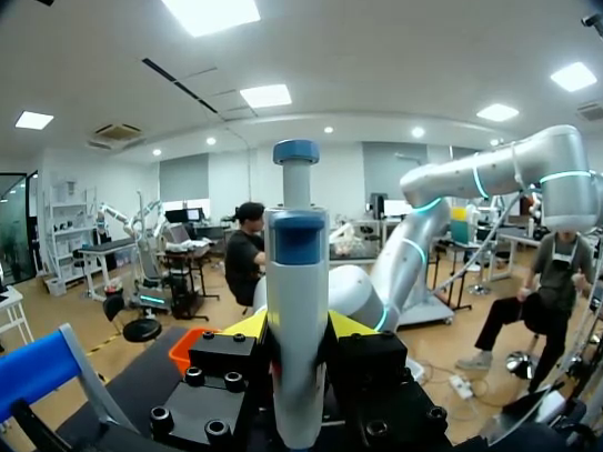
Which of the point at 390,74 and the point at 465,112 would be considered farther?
the point at 465,112

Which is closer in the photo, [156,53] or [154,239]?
[156,53]

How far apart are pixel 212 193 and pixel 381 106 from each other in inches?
162.37

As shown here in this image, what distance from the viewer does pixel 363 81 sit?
244.1 centimetres

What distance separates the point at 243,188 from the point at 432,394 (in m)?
5.16

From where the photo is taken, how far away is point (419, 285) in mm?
2174

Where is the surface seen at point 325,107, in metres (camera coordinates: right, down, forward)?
(0.387, -1.838, 3.319)

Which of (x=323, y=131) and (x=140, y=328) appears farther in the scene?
(x=323, y=131)

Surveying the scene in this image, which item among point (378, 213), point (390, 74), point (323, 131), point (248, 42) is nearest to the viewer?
point (248, 42)

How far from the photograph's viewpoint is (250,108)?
3.19m

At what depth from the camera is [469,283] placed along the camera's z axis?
2712 millimetres

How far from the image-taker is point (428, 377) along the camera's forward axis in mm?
1212

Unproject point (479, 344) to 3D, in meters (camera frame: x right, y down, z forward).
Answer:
(1.218, 0.811, 1.116)

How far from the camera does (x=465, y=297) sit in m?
2.33

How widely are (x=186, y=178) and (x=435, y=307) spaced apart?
570.9 cm

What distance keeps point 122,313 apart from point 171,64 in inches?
111.69

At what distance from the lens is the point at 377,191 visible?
17.110ft

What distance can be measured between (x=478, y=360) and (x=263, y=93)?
11.612ft

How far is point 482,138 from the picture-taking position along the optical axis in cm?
389.9

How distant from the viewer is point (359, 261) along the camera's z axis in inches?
66.45

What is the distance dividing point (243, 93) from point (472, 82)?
9.571 feet

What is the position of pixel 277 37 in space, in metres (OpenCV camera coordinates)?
(-0.202, -1.650, 1.567)

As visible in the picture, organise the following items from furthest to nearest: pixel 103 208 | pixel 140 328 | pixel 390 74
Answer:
pixel 390 74
pixel 103 208
pixel 140 328
